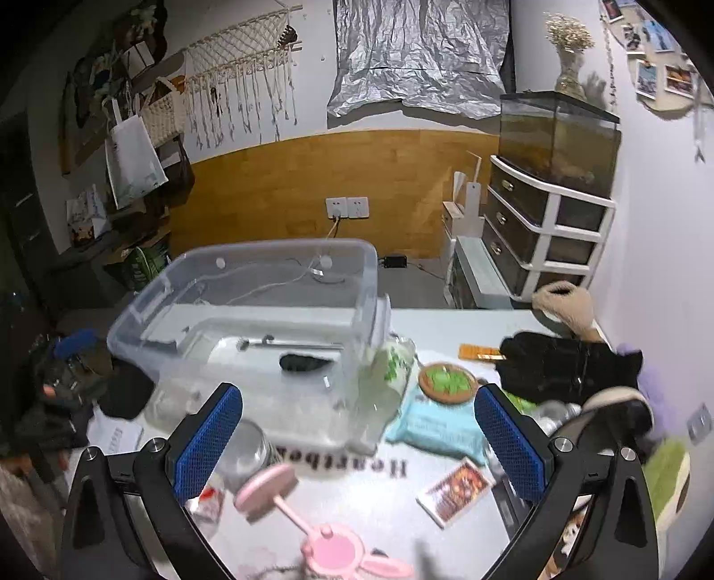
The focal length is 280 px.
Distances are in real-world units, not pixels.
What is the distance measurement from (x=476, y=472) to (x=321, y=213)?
3.410ft

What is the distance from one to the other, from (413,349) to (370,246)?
0.601 ft

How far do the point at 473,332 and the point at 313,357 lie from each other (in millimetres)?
316

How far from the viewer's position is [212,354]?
52.9 centimetres

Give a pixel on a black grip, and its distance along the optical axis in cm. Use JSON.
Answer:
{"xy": [303, 362], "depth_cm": 45.6}

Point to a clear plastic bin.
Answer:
[357, 285]

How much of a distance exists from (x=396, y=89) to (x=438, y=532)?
1187 millimetres

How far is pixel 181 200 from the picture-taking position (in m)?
1.073

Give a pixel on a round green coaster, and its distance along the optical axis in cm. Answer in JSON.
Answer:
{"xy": [448, 382], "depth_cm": 39.8}

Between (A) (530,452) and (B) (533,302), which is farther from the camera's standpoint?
(B) (533,302)

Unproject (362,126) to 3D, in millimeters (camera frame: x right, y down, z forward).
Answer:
(9, -658, 850)

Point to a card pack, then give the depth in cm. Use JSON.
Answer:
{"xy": [457, 490], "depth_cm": 28.1}

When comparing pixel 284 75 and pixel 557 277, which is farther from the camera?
pixel 284 75

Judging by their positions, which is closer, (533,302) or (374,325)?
(374,325)

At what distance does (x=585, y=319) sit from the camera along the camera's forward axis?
43.1 cm

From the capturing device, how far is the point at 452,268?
90.4cm

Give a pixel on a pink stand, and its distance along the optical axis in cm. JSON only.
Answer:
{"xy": [312, 536], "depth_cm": 24.1}

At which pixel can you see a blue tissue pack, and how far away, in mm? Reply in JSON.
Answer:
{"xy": [437, 423], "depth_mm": 346}

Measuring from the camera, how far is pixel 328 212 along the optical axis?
42.43 inches

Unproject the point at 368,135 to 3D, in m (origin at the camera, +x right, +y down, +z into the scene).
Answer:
(0.030, -0.624, 0.867)

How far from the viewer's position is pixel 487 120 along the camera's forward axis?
0.758 meters

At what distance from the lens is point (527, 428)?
0.239 feet

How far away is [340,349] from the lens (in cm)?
52.0
